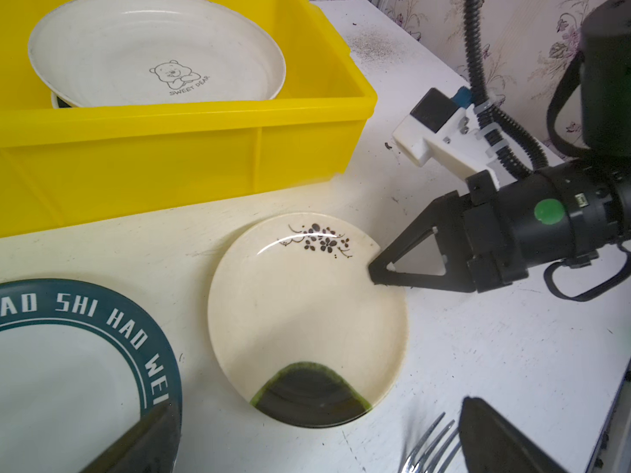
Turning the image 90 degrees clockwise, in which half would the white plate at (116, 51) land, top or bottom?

Top

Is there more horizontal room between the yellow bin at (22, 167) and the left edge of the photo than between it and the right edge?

No

